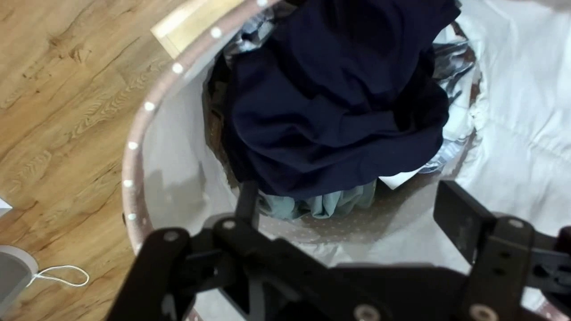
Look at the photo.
estimated depth of the dark blue cloth at (x=330, y=120):
0.268 m.
estimated depth of the point at (x=29, y=183):
1.296 m.
estimated depth of the laundry bag at (x=133, y=147):
0.178 m.
estimated depth of the pale green cloth at (x=330, y=205):
0.429 m.
